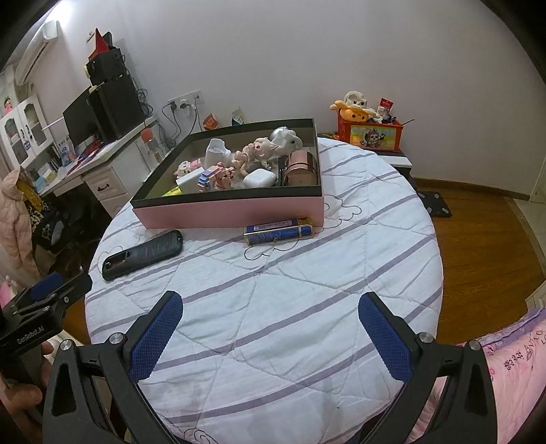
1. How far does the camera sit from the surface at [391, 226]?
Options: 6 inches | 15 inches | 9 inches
9 inches
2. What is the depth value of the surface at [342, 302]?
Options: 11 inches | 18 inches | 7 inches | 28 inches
7 inches
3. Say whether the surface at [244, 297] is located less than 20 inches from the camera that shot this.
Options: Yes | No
Yes
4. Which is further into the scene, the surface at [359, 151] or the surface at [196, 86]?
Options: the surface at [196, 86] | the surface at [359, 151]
the surface at [196, 86]
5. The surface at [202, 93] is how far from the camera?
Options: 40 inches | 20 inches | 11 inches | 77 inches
40 inches
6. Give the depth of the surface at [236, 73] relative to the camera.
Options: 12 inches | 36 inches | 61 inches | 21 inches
36 inches
